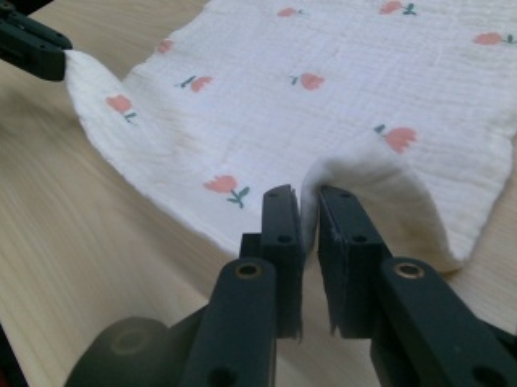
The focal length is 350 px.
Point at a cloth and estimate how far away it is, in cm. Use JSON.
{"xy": [362, 95], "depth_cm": 21.2}
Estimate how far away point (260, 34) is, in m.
0.28
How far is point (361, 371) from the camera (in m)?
0.13
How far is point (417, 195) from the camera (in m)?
0.11
